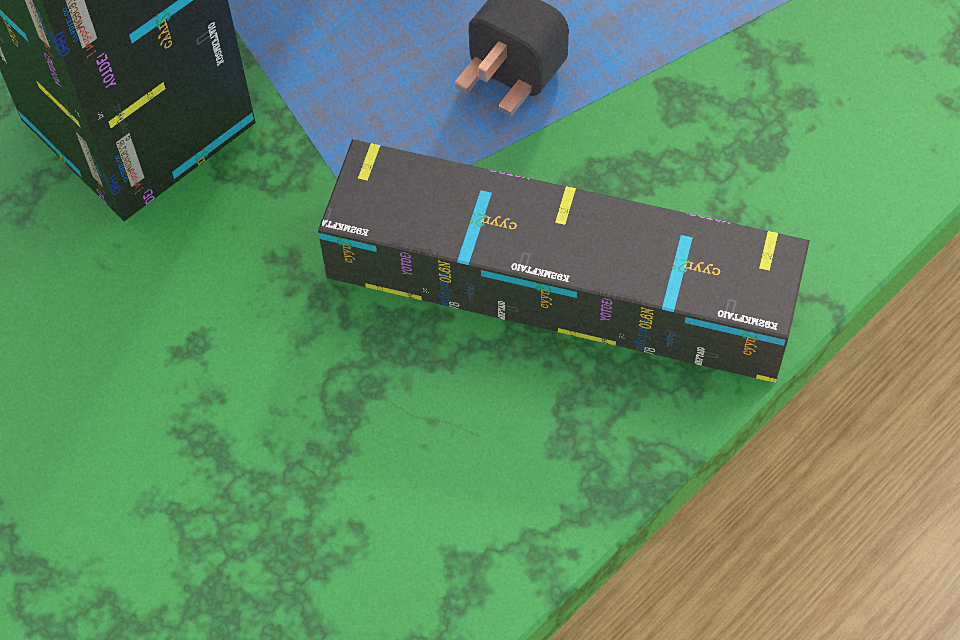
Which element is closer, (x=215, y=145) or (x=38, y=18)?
(x=38, y=18)

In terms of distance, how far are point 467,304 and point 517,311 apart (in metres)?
0.021

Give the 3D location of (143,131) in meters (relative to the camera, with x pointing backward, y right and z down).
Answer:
(-0.683, -0.132, -0.074)

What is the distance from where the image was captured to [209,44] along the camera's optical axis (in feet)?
2.220

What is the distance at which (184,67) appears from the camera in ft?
2.214

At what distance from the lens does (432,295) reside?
688mm

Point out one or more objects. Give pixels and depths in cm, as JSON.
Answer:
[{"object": "box", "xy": [563, 259], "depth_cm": 65.9}]

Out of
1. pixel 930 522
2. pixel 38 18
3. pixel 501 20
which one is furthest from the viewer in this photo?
pixel 930 522

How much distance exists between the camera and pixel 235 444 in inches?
26.24

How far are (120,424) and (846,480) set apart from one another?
99.6cm

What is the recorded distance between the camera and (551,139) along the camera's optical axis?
73.2cm

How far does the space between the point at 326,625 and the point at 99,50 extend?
224 mm

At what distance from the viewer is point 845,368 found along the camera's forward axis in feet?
5.250

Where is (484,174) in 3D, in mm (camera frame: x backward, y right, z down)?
(-678, 2, -57)

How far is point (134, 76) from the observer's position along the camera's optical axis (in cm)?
65.6

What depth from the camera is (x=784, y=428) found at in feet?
5.158

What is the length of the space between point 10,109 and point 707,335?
31.5cm

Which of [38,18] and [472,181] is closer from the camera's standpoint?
[38,18]
